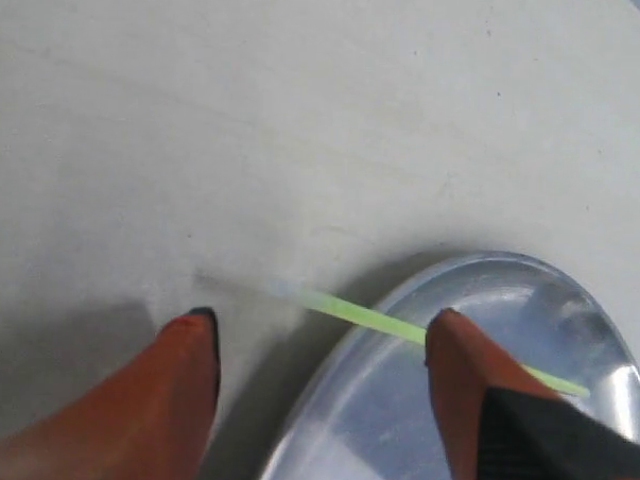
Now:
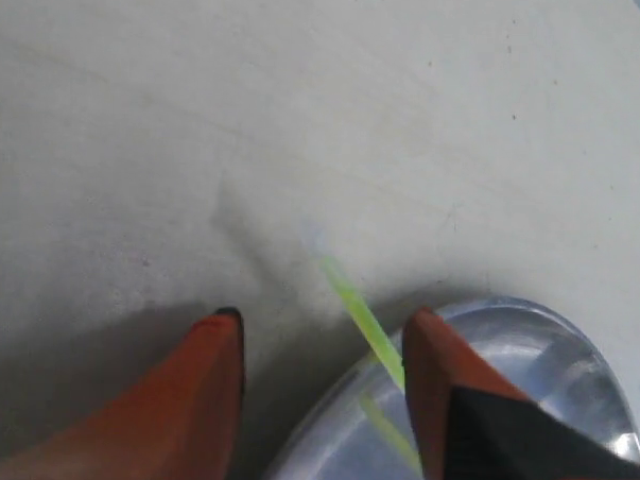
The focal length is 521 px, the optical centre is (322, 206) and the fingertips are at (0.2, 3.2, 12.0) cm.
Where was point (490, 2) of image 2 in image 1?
out of view
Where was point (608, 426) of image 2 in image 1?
[608, 365]
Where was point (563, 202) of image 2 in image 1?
[554, 168]
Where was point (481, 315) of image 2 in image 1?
[476, 268]
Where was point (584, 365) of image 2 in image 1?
[574, 306]
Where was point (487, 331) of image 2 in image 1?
[482, 281]
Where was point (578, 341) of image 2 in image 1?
[570, 287]
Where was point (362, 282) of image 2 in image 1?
[368, 246]
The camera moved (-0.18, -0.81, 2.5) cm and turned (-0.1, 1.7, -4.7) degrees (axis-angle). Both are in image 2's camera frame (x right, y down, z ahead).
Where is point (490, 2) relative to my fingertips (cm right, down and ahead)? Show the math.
In image 1: out of view, so can't triangulate
Depth by eye: about 21.4 cm
Right of the camera = (x - centre x) * depth / focal length = (490 - 322) * 21.4 / 521 = 6.9 cm
Down from the camera = (y - centre y) * depth / focal length = (2 - 206) * 21.4 / 521 = -8.4 cm
Offset = (right, down, depth) - fingertips = (6.9, -8.4, 21.4) - (0.2, 3.2, 12.0) = (6.7, -11.6, 9.4) cm
Between the fingers? no
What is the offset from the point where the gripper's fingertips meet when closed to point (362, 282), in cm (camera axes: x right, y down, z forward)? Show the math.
In image 1: (368, 246)
Lens distortion: small
Without the rotation = (368, 246) rotated by (0.1, -1.7, 4.7) degrees = (349, 248)
Parallax in y = 248 - 282 = -34 px
Pixels from centre = 248 - 206 = 42 px
Depth = (focal length * move down - pixels from centre * move ahead) / parallax = (521 * (-0.81) - 42 * 2.5) / (-34) = (-422.01 - 105) / (-34) = -527.01 / (-34) = 15.5 cm
Right of the camera = (x - centre x) * depth / focal length = (362 - 322) * 15.5 / 521 = 1.2 cm
Down from the camera = (y - centre y) * depth / focal length = (282 - 206) * 15.5 / 521 = 2.3 cm
Offset = (right, down, depth) - fingertips = (1.2, 2.3, 15.5) - (0.2, 3.2, 12.0) = (1.0, -0.9, 3.5) cm
Between the fingers? no
